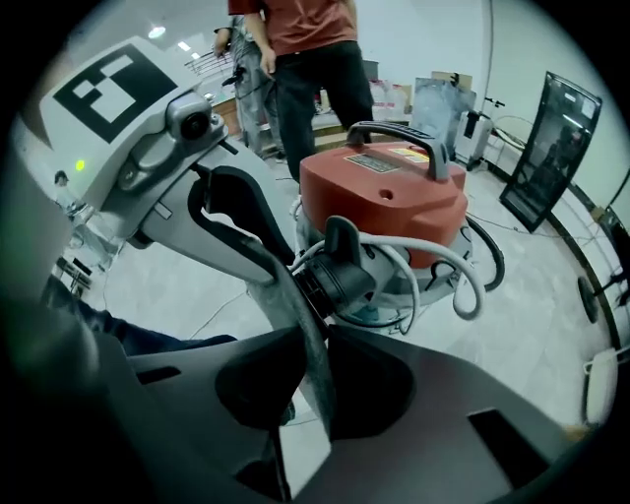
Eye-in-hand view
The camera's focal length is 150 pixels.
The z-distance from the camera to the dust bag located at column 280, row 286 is one hundred twenty millimetres.
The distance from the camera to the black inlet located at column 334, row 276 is one hundred twenty-four millimetres.
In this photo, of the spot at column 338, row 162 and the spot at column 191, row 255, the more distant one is the spot at column 338, row 162.
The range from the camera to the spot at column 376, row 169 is one hundred forty-four millimetres.
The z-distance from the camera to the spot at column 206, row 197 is one hundred seven millimetres.
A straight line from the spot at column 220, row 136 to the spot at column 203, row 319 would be seven hundred twenty-eight millimetres long.
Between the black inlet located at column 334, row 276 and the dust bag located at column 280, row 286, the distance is forty-seven millimetres.
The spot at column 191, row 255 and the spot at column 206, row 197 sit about sixty millimetres from each other.
